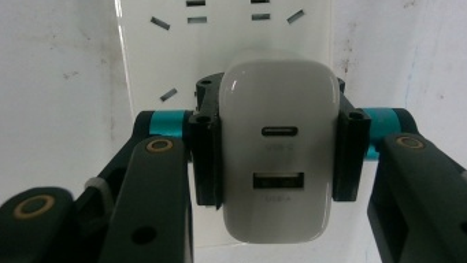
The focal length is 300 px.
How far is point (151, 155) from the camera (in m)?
0.065
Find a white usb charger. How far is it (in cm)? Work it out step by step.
Pixel: (278, 156)
Endpoints: (279, 60), (279, 243)
Size in the image = 243 − 60 = 183 px
True size ≈ 5.2 cm
Depth = focal length × true size ÷ size in the image = 300 × 5.2 ÷ 183 = 8.5 cm
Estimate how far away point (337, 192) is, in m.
0.082
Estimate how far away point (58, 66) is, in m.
0.142
